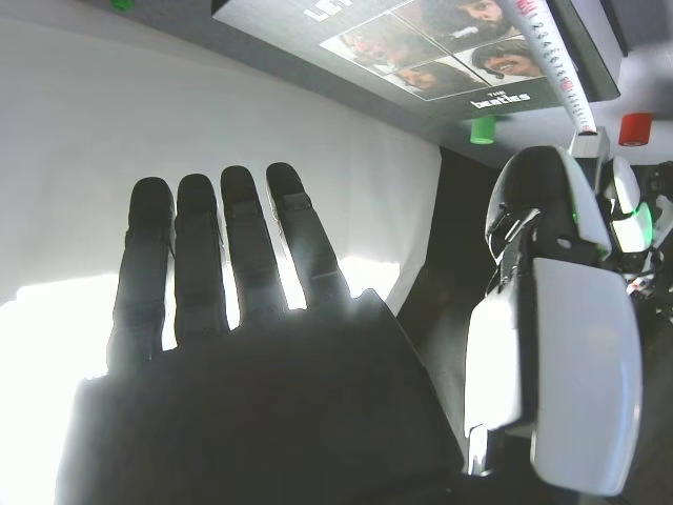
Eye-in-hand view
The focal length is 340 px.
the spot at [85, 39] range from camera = 22.8 cm
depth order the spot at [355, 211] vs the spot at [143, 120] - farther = the spot at [355, 211]
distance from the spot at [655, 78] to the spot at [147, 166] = 42.0 cm
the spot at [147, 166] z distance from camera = 28.3 cm
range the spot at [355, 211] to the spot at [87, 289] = 29.1 cm
